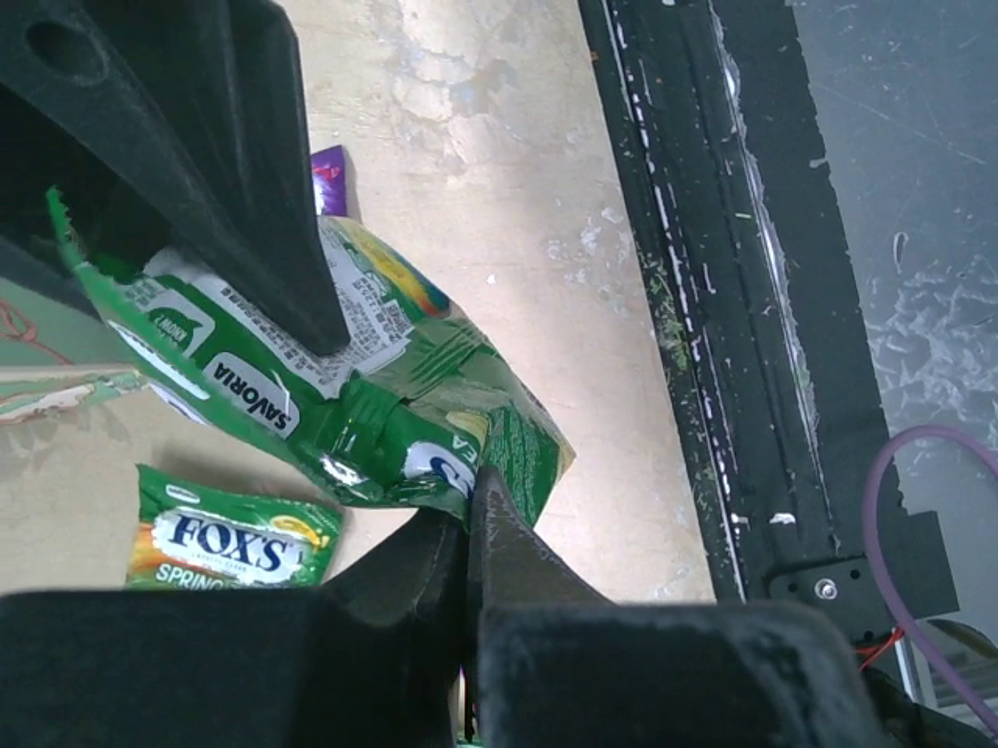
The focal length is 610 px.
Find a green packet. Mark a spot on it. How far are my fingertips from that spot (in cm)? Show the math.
Where the fingertips would meet: at (473, 481), depth: about 14.8 cm
Green packet: at (206, 538), depth: about 38.6 cm
Forward = object depth - fingertip depth = 38.6 - 14.8 = 23.8 cm
Right of the fingertips: about -18.4 cm
Down from the fingertips: about 7.7 cm
Total distance = sqrt(forward^2 + right^2 + down^2) = sqrt(23.8^2 + (-18.4)^2 + 7.7^2) = 31.1 cm
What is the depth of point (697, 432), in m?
0.397
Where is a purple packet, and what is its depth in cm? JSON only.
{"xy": [328, 162], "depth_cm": 39.7}
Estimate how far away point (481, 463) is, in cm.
13.8
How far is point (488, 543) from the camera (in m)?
0.095
